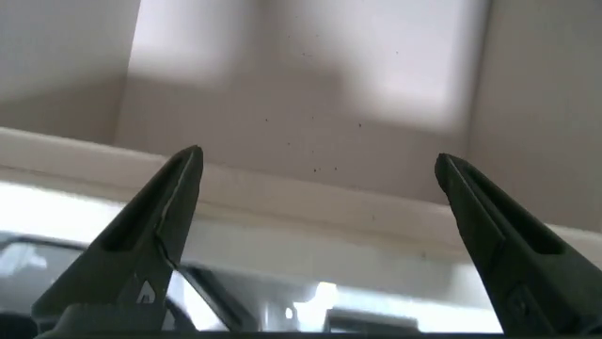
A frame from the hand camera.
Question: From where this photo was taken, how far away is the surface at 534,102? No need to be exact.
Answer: approx. 21 cm

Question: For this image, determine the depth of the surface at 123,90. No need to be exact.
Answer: approx. 28 cm

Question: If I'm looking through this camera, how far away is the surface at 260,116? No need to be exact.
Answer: approx. 28 cm

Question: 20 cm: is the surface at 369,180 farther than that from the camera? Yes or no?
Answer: yes

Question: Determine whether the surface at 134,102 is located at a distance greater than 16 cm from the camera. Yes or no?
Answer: yes

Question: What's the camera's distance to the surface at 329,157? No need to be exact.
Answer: approx. 28 cm

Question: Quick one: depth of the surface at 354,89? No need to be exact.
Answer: approx. 28 cm

